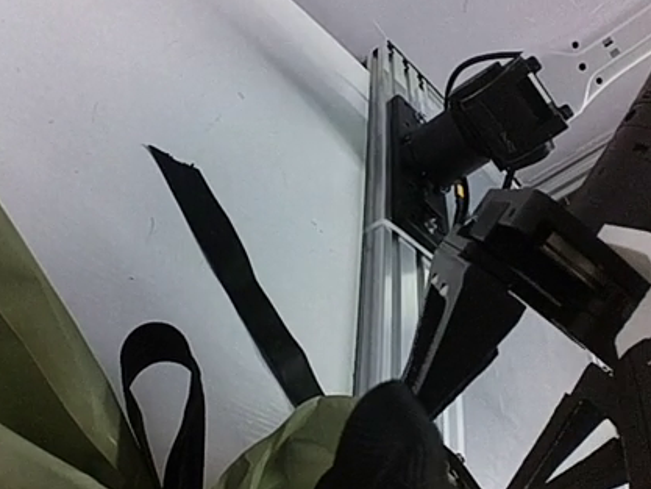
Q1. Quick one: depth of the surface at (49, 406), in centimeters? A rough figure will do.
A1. Approximately 13 cm.

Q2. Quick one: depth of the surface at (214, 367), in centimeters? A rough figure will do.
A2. Approximately 24 cm.

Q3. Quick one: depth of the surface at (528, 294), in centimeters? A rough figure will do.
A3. Approximately 16 cm.

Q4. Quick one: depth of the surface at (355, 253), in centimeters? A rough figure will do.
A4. Approximately 38 cm.

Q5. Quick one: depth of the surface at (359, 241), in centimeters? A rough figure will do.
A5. Approximately 40 cm.

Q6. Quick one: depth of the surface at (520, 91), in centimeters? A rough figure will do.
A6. Approximately 39 cm.

